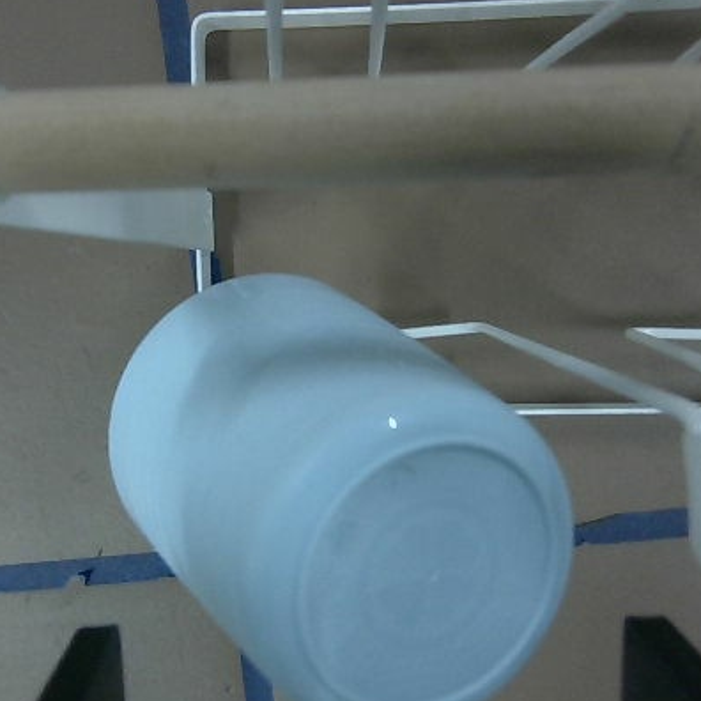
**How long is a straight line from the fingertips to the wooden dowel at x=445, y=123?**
Approx. 10.4 cm

